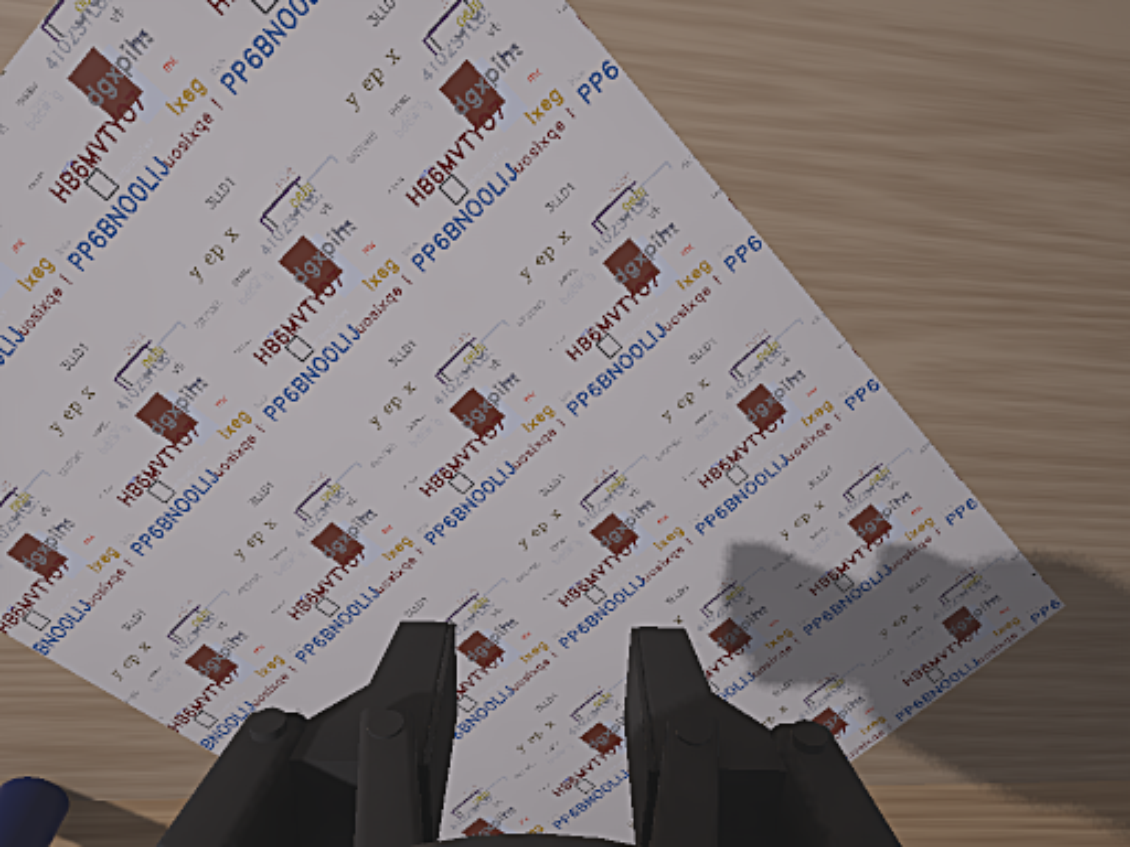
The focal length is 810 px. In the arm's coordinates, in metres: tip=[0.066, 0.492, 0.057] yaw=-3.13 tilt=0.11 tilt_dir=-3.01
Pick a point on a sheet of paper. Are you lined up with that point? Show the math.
Sheet of paper: at (442, 400)
Spot straight below the gripper: (511, 446)
Gap right in the image ≈ -0.017 m
Gap up in the image ≈ 0.013 m
Image right, in the arm's axes = (cos(yaw), sin(yaw)) = (cos(-3.13), sin(-3.13)) = (-1.000, -0.012)
Image up, in the arm's axes = (-sin(yaw), cos(yaw)) = (0.012, -1.000)
Move = gap right × image right + gap up × image up = -0.017 × (-1.000, -0.012) + 0.013 × (0.012, -1.000) = (0.017, -0.013) m
Target = tip + move = (0.066, 0.492) + (0.017, -0.013) = (0.083, 0.479) m
Distance to move = √(0.017² + (-0.013)²) = 0.021 m
Lined up (within 0.02 m)? 0.021 ≥ 0.02, so no
